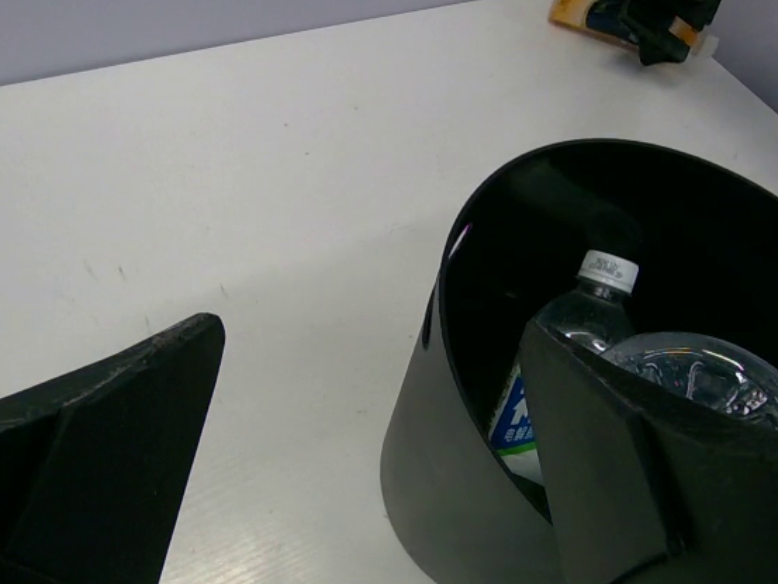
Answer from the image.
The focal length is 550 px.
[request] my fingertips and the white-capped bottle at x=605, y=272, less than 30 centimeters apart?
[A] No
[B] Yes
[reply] B
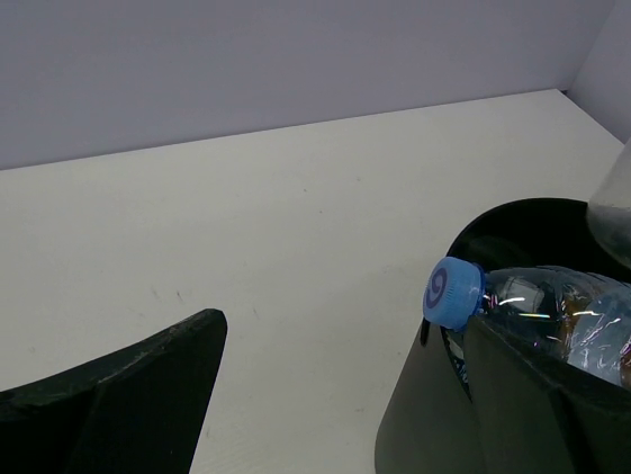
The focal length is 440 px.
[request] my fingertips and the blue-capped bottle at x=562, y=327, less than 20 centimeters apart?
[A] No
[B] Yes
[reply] B
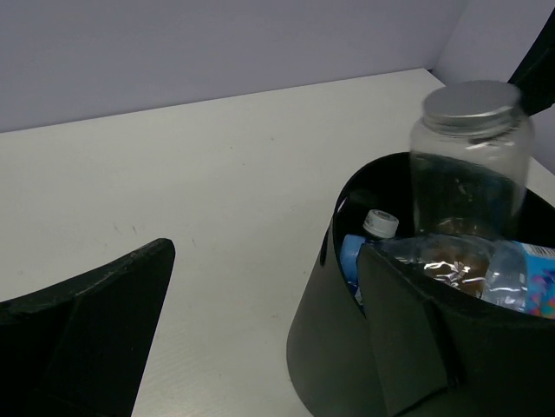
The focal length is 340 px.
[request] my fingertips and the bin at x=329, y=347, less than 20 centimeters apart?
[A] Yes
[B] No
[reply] A
